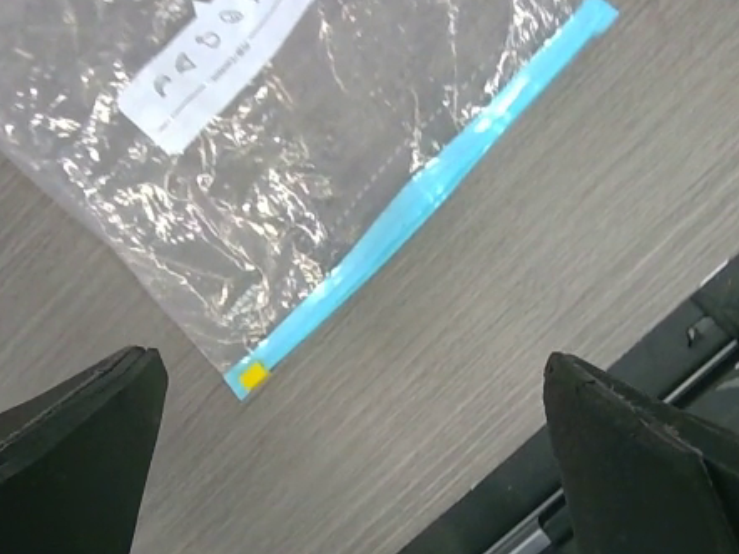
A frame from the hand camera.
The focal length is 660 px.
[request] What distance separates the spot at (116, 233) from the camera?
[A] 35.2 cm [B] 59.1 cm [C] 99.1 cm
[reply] A
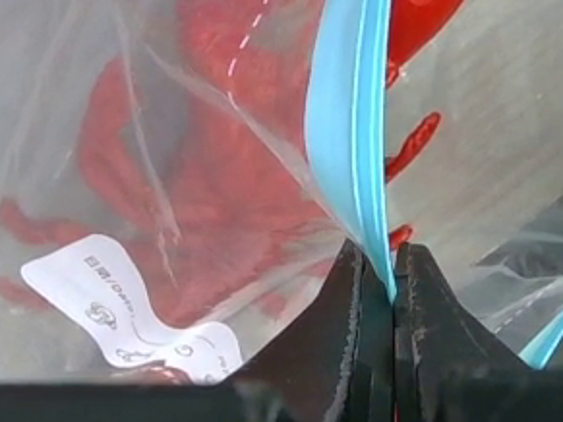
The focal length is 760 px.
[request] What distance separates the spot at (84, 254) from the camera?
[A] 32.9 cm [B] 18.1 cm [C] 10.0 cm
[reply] A
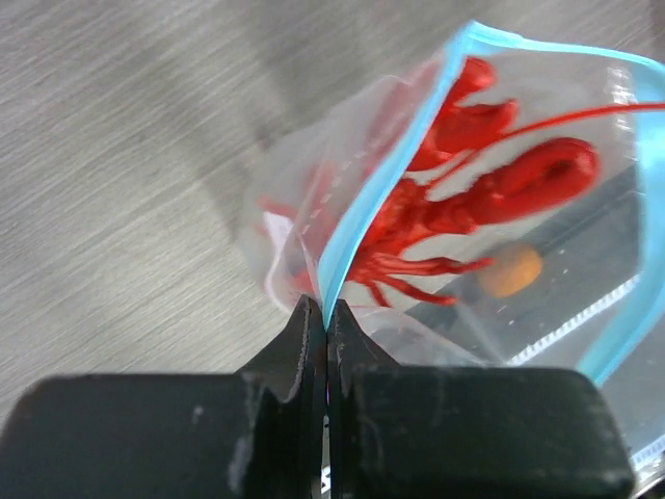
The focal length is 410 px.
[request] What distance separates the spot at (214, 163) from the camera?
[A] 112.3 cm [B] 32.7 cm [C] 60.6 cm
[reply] B
